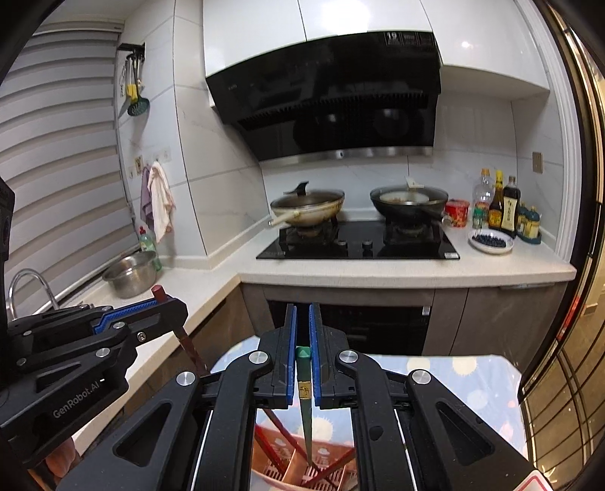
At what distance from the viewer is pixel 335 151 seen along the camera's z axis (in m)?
1.059

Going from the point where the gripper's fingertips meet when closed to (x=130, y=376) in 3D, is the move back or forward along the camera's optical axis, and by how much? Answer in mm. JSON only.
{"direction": "forward", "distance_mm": 258}

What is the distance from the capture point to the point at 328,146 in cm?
104.3

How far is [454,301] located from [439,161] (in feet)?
2.365

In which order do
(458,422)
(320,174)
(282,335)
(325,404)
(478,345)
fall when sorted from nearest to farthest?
(458,422), (325,404), (282,335), (478,345), (320,174)

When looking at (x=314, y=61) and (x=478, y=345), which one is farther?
(x=478, y=345)

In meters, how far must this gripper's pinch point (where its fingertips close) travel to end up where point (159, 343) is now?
0.573

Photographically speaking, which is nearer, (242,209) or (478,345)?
(478,345)

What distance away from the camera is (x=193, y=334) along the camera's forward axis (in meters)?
0.620

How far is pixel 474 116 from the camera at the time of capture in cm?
79.2

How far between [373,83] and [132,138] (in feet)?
3.399

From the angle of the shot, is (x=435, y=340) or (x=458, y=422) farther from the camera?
(x=435, y=340)

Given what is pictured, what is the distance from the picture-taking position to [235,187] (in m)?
1.049

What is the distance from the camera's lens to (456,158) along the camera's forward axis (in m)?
0.924

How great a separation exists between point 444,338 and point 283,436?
2.395ft

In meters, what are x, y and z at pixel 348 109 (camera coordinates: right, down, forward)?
(0.190, -0.619, 0.854)

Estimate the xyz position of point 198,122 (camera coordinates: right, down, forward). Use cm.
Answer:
(-42.6, -53.3, 77.0)

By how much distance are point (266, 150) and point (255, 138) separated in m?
0.096

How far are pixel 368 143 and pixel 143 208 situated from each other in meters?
1.043

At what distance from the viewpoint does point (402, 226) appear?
892mm

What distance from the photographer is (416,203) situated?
28.58 inches

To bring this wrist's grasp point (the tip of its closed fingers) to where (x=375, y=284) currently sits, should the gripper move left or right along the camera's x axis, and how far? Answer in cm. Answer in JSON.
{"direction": "right", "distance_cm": 21.6}

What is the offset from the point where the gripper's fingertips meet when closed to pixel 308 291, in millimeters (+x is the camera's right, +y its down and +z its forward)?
(14, 90, 660)

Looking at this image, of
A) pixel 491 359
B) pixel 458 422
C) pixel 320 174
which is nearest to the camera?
pixel 458 422

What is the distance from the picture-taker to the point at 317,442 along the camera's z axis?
0.205 metres

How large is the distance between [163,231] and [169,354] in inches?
19.92

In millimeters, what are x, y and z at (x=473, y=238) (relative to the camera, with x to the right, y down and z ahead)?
(652, -61, 728)
